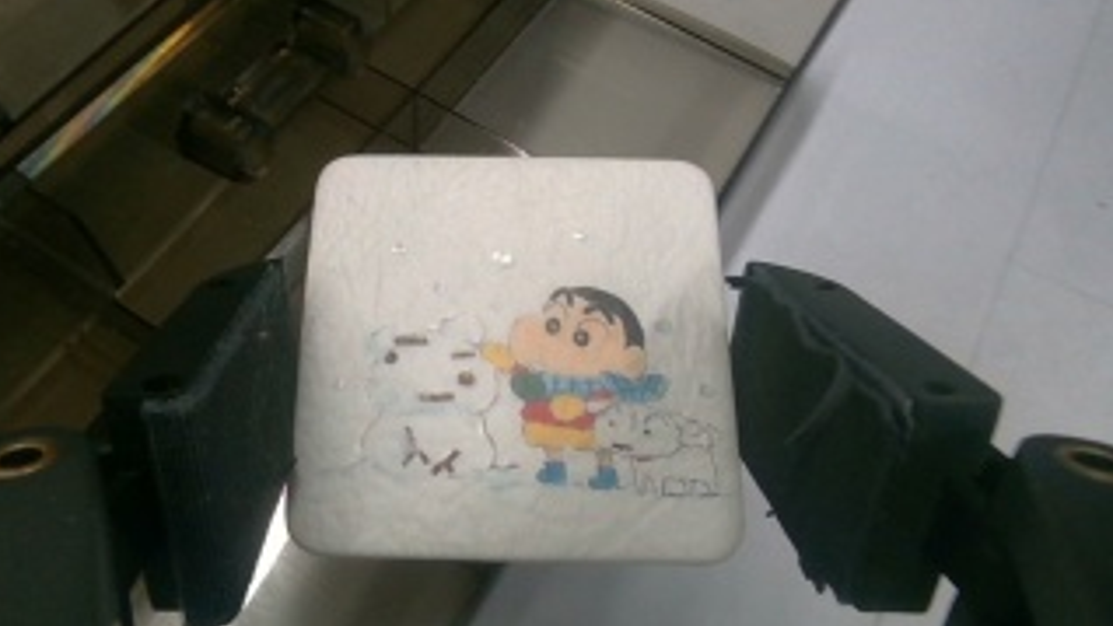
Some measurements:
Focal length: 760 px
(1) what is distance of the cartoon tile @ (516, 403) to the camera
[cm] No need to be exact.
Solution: About 9cm.
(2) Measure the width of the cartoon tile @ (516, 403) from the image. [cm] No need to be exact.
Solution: Close to 5cm.
